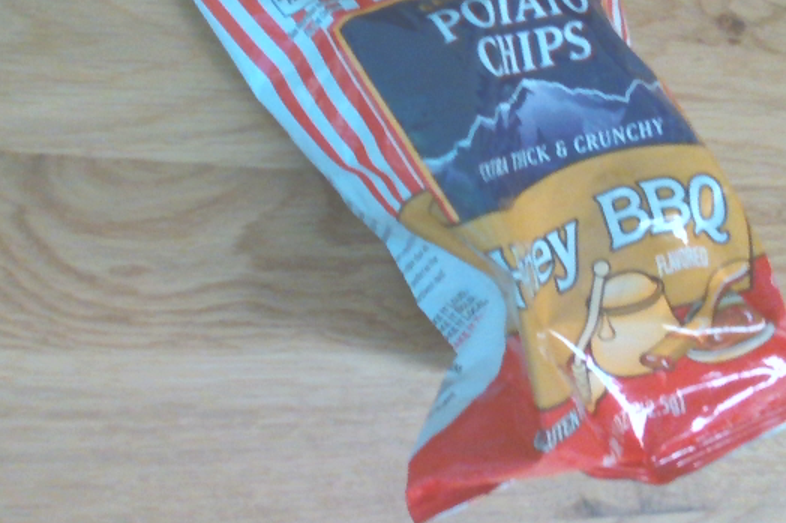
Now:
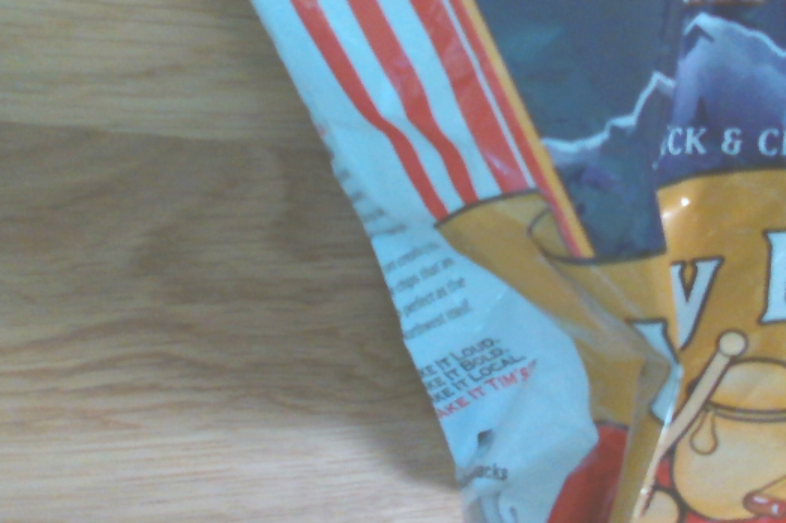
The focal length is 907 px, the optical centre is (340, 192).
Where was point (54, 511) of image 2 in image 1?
[191, 398]
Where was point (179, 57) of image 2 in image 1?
[259, 120]
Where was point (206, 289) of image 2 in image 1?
[279, 263]
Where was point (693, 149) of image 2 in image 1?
[543, 158]
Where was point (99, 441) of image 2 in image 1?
[217, 355]
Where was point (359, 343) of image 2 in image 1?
[379, 300]
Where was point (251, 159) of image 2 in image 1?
[305, 181]
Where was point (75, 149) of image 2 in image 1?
[200, 176]
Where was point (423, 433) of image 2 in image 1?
[425, 362]
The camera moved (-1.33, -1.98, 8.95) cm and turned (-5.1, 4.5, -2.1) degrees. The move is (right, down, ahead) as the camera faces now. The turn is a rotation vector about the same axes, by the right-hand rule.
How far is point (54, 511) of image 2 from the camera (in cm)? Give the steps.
Same point in image 1: (191, 398)
Lens distortion: small
Without the rotation = (191, 398) rotated by (5.1, -4.5, 2.1) degrees = (114, 310)
Shift in y = 310 - 511 = -201 px
Pixels from centre = 310 - 192 = 118 px
Depth = (focal length * move down - pixels from centre * move ahead) / shift = (907 * (-1.98) - 118 * 8.95) / (-201) = (-1795.86 - 1056.1) / (-201) = -2851.96 / (-201) = 14.2 cm
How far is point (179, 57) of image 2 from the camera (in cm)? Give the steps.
Same point in image 1: (259, 120)
Lens distortion: small
Without the rotation = (259, 120) rotated by (5.1, -4.5, 2.1) degrees = (189, 32)
Shift in y = 32 - 57 = -25 px
Pixels from centre = 32 - 192 = -160 px
Depth = (focal length * move down - pixels from centre * move ahead) / shift = (907 * (-1.98) - (-160) * 8.95) / (-25) = (-1795.86 - (-1432)) / (-25) = -363.86 / (-25) = 14.6 cm
